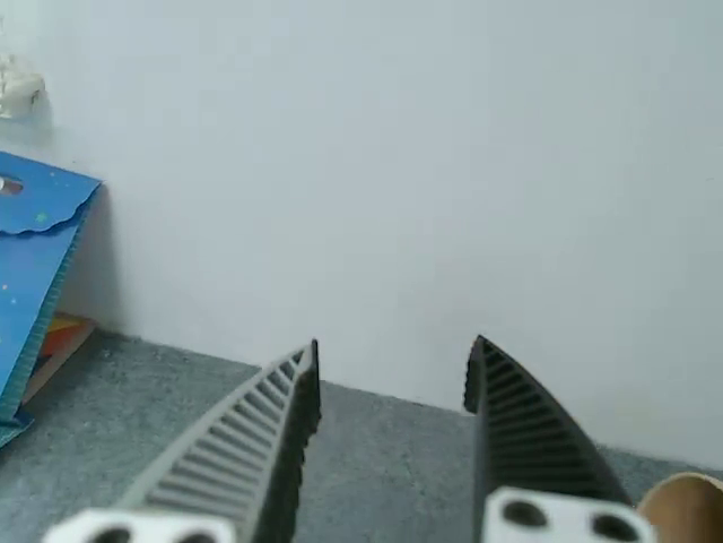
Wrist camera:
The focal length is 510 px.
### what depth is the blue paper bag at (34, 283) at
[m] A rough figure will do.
0.43 m.

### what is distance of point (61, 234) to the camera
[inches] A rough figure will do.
17 in.

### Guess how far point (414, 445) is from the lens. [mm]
514 mm.

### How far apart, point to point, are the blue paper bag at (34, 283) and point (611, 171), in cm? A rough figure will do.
48 cm.

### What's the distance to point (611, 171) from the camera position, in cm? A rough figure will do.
40 cm.

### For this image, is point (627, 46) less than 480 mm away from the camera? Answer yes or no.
Yes.

